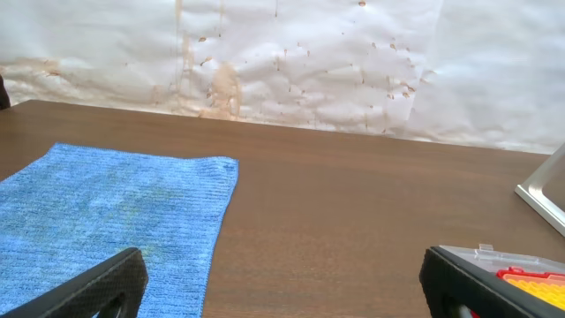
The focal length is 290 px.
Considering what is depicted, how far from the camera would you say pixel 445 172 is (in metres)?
0.505

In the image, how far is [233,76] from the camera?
575mm

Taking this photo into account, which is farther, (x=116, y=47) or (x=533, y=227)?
(x=116, y=47)

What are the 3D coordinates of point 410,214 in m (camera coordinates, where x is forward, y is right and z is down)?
(0.396, 0.187, 0.075)

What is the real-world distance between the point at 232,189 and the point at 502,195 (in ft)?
1.418

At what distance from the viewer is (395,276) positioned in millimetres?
303

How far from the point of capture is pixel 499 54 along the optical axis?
0.535 meters

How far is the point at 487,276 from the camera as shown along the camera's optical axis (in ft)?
0.227

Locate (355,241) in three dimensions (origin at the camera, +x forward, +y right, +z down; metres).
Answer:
(0.341, 0.094, 0.097)

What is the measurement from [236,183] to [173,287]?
0.179 metres

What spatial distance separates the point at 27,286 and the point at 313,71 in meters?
0.515

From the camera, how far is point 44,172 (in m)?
0.388

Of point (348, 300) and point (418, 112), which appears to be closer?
point (348, 300)

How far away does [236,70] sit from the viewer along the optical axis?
569 mm

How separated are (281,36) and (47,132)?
449 millimetres

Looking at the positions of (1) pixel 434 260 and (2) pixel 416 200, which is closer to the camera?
(1) pixel 434 260

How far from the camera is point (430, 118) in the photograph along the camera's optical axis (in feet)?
1.955

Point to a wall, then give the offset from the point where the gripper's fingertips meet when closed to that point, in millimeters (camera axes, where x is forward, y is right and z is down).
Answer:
(354, 53), offset (449, 149, -239)
